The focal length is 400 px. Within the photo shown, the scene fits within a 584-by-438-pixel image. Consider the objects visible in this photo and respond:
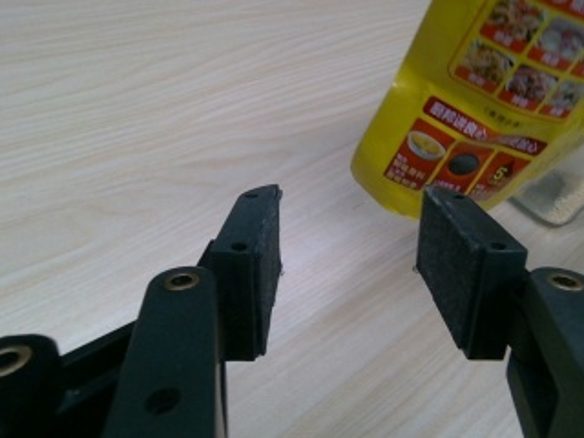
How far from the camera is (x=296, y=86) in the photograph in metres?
0.314

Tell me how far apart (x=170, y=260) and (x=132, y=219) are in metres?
0.033

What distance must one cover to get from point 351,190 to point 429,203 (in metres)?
0.150

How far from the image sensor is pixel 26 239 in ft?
0.657

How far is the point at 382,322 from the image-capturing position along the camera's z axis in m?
0.192

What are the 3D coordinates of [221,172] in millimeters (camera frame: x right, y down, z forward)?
(-42, -28, 244)

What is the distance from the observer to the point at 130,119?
26.5 cm

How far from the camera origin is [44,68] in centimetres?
28.7

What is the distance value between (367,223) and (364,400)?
10.0 cm

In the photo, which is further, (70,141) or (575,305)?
(70,141)

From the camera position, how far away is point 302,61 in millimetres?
342

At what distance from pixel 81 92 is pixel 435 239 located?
0.268m

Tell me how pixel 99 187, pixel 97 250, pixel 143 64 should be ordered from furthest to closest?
pixel 143 64 > pixel 99 187 > pixel 97 250

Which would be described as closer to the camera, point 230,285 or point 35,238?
point 230,285

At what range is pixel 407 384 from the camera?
0.572ft

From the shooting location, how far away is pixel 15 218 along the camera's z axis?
0.207 meters

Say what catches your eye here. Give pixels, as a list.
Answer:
- pouch (502, 101)

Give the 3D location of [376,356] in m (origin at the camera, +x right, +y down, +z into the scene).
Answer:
(0.040, 0.064, 0.181)
